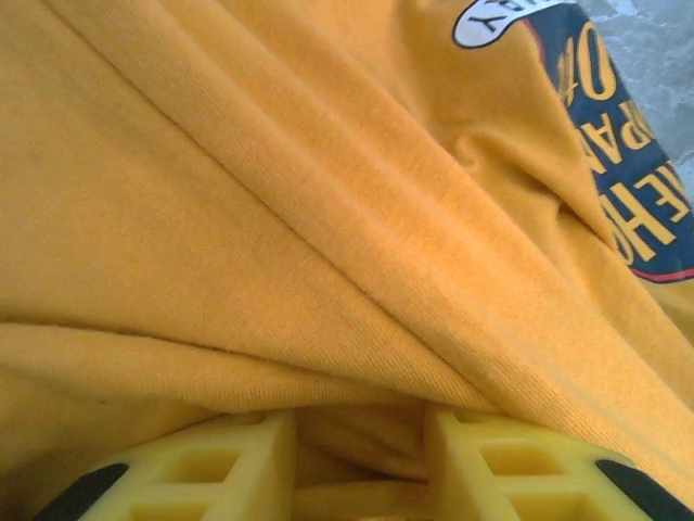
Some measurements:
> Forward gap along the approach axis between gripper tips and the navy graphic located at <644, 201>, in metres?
About 0.103m
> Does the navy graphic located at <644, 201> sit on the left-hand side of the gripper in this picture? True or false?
False
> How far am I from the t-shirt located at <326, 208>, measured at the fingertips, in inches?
About 1.9in
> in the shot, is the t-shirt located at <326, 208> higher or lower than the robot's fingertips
Higher
